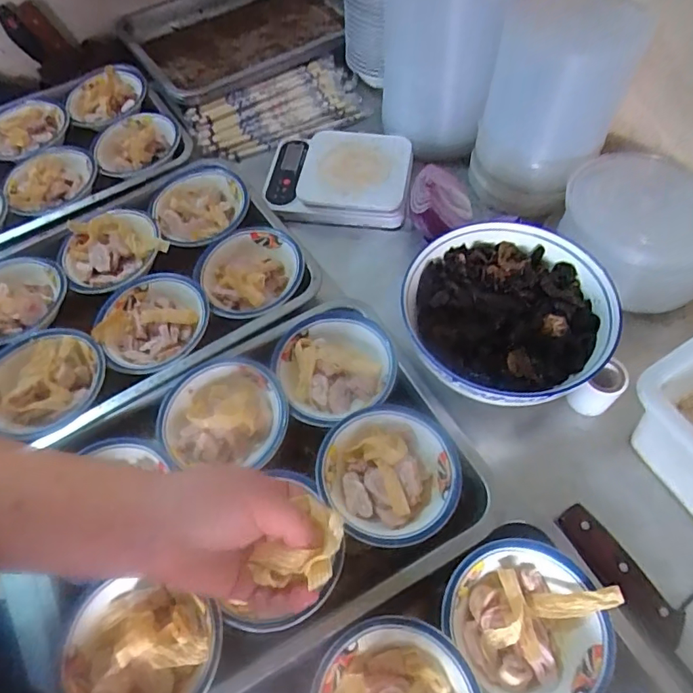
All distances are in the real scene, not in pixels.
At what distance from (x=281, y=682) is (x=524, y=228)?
1.585ft

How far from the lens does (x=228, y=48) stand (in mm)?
909

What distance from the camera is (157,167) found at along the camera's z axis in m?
0.696

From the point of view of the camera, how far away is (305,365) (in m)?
0.555

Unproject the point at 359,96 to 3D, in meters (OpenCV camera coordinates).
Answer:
(0.019, -0.375, 0.781)

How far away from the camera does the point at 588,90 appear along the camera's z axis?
0.545 meters

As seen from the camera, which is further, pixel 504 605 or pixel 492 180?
pixel 492 180

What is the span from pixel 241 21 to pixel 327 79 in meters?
0.241

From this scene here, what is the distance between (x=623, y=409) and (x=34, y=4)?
3.172ft

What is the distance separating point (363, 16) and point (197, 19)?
35.0 cm

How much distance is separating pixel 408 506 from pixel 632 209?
408 mm

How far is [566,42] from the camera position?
19.84 inches

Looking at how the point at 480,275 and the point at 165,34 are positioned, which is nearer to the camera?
the point at 480,275

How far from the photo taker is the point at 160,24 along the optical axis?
2.908 ft

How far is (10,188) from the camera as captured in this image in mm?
703

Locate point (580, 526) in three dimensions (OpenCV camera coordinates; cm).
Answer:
(20.9, 16.1, 46.5)

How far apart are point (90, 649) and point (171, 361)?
26.3cm

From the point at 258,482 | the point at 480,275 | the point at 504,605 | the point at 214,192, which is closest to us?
the point at 258,482

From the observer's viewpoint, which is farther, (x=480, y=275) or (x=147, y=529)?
(x=480, y=275)

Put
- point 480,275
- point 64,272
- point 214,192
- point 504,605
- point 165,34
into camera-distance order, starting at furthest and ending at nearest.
point 165,34 > point 214,192 > point 64,272 > point 480,275 > point 504,605

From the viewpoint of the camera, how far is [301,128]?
2.428 ft

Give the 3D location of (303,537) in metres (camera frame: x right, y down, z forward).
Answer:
(-0.030, 0.132, 0.358)

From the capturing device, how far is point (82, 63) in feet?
2.774
